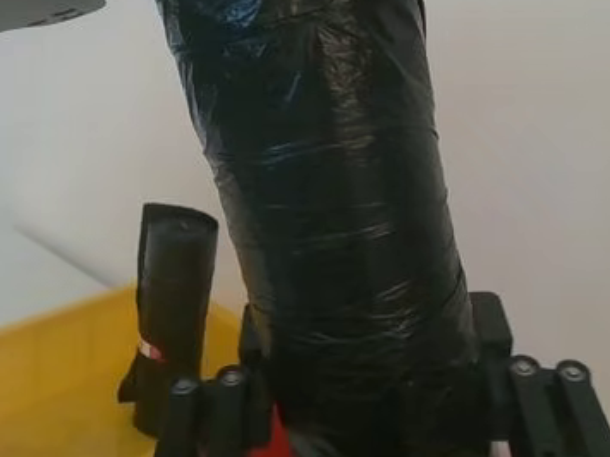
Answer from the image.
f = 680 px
Is point x=148, y=377 located more distant from the camera compared to the garbage bag located at x=320, y=126?
Answer:
Yes.
dist the garbage bag located at x=320, y=126 to point x=148, y=377? I need it in cm. Roughly is fine. Just the number.
Answer:
40
How far off is point x=420, y=229 from point x=449, y=248? I need it in cm. Roughly is fine. Just the number.
Answer:
1
the depth at point x=459, y=368? I need it in cm. Roughly is fine. Just the number.
Answer:
14
distance from camera to point x=420, y=229? I need it in cm. Roughly is fine. Just the number.
Answer:
13
how far is it point x=459, y=368 to point x=454, y=182
I need it in cm. Roughly is fine. Just the number.
Answer:
31
Say which is more distant from the camera: point x=85, y=409 or point x=449, y=248.
Answer:
point x=85, y=409
